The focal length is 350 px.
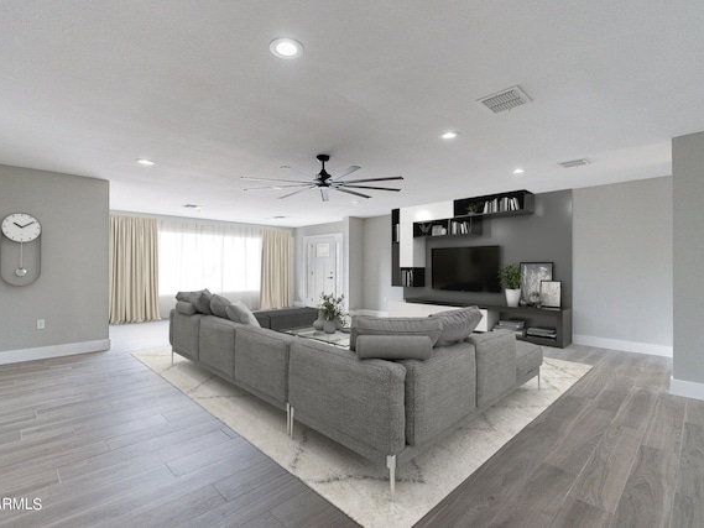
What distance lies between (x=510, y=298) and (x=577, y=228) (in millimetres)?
1486

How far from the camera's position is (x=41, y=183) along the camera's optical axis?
4491mm

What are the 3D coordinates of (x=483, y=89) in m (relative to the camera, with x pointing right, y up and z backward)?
(0.91, 1.21, -2.44)

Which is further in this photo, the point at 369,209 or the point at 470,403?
the point at 369,209

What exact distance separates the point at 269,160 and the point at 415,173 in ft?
6.10

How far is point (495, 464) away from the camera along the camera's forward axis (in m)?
2.21

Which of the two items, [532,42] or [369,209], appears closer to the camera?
[532,42]

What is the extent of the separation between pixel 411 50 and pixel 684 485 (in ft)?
9.54

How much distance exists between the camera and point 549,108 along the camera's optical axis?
107 inches

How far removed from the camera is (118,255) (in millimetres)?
7427

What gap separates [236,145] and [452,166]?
248 centimetres

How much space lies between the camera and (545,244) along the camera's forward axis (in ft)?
19.0

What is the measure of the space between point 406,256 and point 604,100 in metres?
4.99

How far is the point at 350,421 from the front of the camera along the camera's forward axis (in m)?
2.07

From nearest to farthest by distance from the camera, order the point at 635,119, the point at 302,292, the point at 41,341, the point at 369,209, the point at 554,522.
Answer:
the point at 554,522
the point at 635,119
the point at 41,341
the point at 369,209
the point at 302,292

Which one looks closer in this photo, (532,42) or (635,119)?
(532,42)

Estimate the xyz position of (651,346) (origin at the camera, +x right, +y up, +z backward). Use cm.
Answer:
(417, -115, -491)

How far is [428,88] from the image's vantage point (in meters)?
2.41

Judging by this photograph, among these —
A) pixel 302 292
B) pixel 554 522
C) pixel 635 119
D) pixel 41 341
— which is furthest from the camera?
pixel 302 292

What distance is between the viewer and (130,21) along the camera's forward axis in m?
1.75

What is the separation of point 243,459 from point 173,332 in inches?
99.3

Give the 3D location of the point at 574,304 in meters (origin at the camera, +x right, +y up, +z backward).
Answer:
(3.52, -0.65, -5.57)

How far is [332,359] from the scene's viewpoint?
223 centimetres
